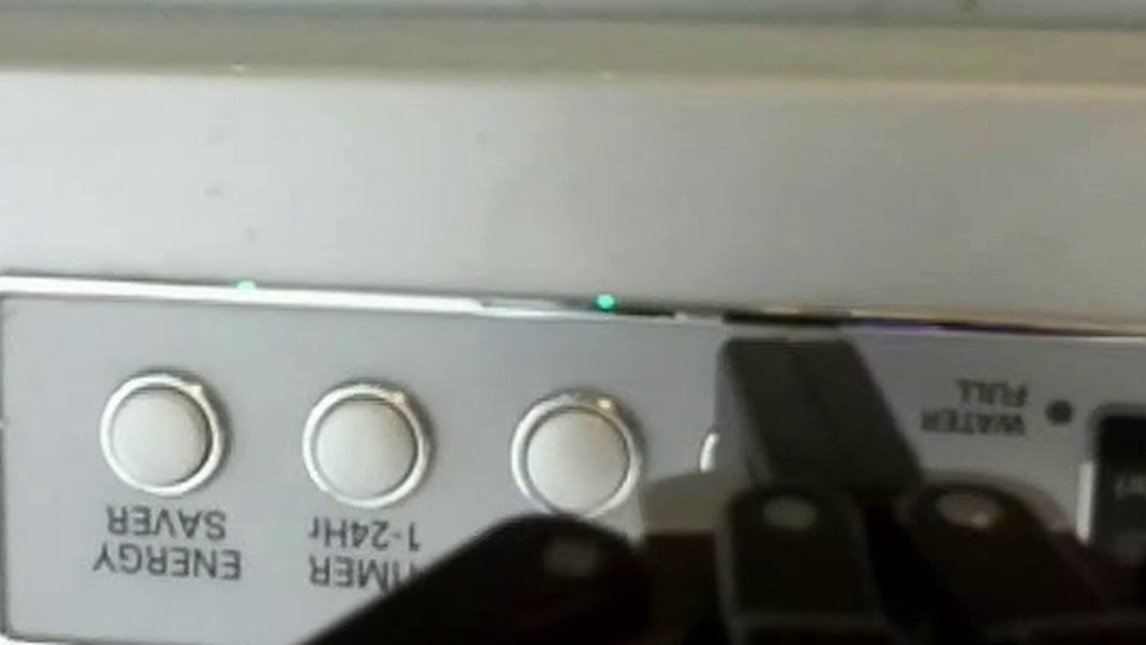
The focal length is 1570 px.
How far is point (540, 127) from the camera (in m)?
0.184
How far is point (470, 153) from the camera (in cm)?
18.5
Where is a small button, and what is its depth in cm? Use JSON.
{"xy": [579, 444], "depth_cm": 18.7}
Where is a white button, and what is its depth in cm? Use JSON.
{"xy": [369, 440], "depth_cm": 19.1}
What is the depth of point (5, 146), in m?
0.193
